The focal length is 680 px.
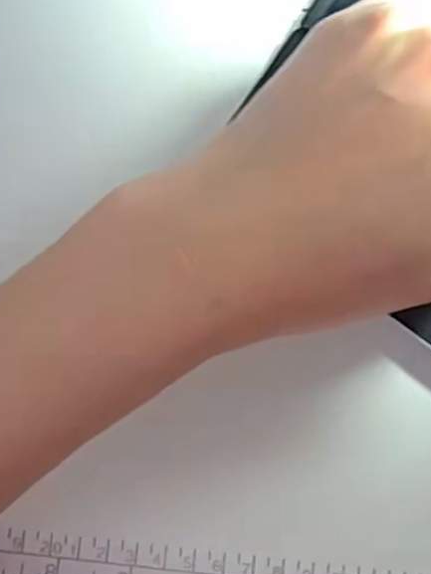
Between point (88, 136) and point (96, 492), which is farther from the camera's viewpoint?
point (88, 136)

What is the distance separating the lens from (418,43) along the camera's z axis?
6.88 inches

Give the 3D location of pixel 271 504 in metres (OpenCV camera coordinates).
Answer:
(0.019, 0.073, 0.222)

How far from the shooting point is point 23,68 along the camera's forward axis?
271mm

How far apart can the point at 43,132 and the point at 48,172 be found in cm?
1.5

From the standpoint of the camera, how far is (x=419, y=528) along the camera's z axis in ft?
0.700

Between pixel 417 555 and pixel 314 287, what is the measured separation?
10.3 cm

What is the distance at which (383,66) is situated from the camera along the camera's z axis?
176 mm

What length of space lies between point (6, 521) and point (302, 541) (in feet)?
0.335

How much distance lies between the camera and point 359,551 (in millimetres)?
214

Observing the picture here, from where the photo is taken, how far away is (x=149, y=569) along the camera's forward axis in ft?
0.728

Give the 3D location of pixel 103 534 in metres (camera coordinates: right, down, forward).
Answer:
(-0.038, 0.085, 0.226)

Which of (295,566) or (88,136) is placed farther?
(88,136)

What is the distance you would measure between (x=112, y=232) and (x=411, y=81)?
0.083 m

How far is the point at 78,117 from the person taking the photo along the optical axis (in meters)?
0.274

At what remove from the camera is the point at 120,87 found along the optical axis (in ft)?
0.894

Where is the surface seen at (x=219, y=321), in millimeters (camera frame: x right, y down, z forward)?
(1, 9, 172)

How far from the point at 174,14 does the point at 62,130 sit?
0.061m

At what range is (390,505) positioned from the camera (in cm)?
21.6

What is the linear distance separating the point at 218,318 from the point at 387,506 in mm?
97
